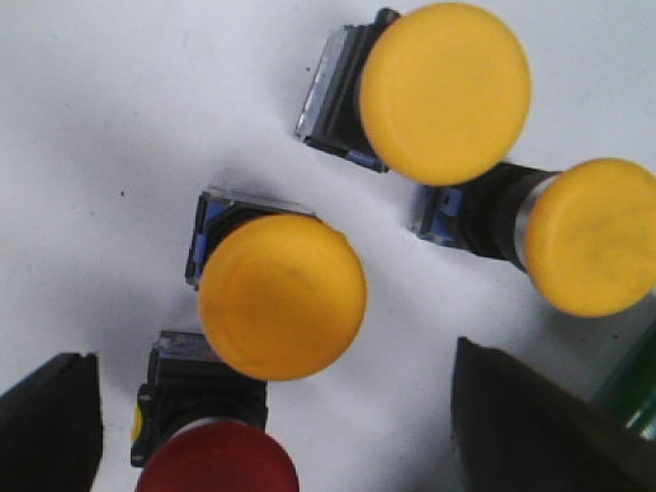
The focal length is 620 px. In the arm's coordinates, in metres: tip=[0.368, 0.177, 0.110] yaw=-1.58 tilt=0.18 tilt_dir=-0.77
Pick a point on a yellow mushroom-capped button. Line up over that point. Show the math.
Yellow mushroom-capped button: pixel (600, 231)
Where the gripper would land: (258, 372)
Offset right in the picture: about 0.081 m
Offset up in the picture: about 0.033 m
Picture right, in the arm's axes = (cos(yaw), sin(yaw)) = (cos(-1.58), sin(-1.58)) = (-0.009, -1.000)
Picture up, in the arm's axes = (-sin(yaw), cos(yaw)) = (1.000, -0.009)
Move = offset right * picture right + offset up * picture up = 0.081 * (-0.009, -1.000) + 0.033 * (1.000, -0.009) = (0.032, -0.081) m
Target = tip + move = (0.368, 0.177) + (0.032, -0.081) = (0.400, 0.096) m
Distance to move = sqrt(0.032^2 + (-0.081)^2) = 0.087 m
Lined up before the move (within 0.02 m)? 0.087 >= 0.02, so no
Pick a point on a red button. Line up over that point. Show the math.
Red button: pixel (217, 491)
Where the gripper would land: (258, 372)
Offset right in the picture: about -0.008 m
Offset up in the picture: about -0.028 m
Picture right, in the arm's axes = (cos(yaw), sin(yaw)) = (cos(-1.58), sin(-1.58)) = (-0.009, -1.000)
Picture up, in the arm's axes = (-sin(yaw), cos(yaw)) = (1.000, -0.009)
Move = offset right * picture right + offset up * picture up = -0.008 * (-0.009, -1.000) + (-0.028) * (1.000, -0.009) = (-0.028, 0.008) m
Target = tip + move = (0.368, 0.177) + (-0.028, 0.008) = (0.340, 0.185) m
Distance to move = sqrt((-0.028)^2 + 0.008^2) = 0.029 m
Lined up before the move (within 0.02 m)? 0.029 >= 0.02, so no
